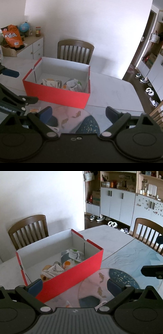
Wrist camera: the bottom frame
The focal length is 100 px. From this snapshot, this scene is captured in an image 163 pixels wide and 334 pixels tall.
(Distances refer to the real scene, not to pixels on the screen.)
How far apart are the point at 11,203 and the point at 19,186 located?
190 millimetres

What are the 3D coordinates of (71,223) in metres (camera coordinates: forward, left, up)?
(1.370, 0.142, 0.418)

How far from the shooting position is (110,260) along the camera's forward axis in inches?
18.02

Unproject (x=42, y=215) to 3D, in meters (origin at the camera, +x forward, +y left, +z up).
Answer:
(0.997, 0.420, 0.415)

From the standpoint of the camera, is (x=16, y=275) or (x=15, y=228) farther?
(x=15, y=228)

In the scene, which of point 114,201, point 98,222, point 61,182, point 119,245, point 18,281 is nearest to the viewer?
point 18,281

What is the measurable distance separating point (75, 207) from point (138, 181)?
158.2 centimetres

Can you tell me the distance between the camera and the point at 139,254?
19.25 inches

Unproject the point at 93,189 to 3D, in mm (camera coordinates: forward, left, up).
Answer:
(2627, -401, 1956)

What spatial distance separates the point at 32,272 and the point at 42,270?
0.290ft

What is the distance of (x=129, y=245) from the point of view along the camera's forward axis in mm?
556

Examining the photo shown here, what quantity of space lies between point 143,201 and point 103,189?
111.3cm

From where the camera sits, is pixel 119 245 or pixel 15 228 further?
pixel 15 228

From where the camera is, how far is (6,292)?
0.213 ft

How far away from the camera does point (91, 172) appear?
233.6 cm

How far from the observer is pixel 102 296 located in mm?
322

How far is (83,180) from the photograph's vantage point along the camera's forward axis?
248.1 centimetres

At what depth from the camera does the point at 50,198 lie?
3.282 feet

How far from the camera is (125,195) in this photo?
5.983ft

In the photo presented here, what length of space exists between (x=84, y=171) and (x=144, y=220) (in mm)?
2593

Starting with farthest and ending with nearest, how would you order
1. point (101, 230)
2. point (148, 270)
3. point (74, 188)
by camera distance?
point (74, 188), point (101, 230), point (148, 270)

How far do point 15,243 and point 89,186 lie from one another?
110.78 inches

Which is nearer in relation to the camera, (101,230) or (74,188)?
(101,230)
